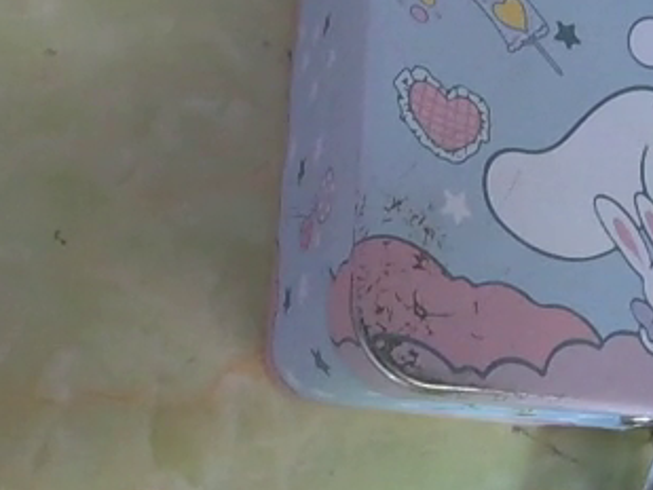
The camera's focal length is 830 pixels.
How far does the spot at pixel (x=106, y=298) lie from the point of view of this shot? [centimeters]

19.9 centimeters

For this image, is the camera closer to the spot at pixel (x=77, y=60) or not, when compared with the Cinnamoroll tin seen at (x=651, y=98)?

nope

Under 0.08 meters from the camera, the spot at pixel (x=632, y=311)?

nope

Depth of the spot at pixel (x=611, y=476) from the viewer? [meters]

0.228 meters

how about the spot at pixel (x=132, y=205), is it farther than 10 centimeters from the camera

yep

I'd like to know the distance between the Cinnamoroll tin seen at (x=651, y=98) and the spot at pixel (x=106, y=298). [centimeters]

13.0 centimeters

